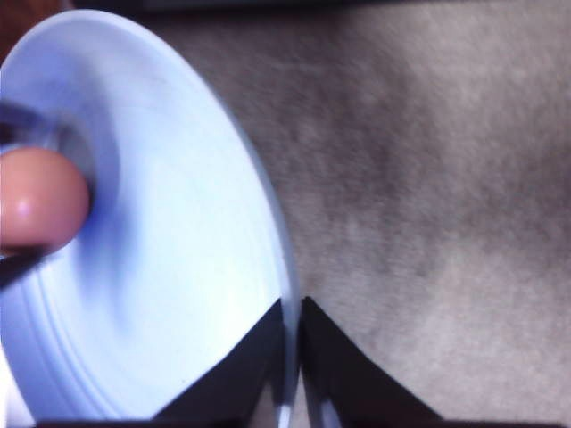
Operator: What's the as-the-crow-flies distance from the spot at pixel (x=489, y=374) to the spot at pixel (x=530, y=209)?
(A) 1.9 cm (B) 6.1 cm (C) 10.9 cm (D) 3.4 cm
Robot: B
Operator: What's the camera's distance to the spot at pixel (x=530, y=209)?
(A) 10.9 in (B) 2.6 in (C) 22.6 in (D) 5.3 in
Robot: D
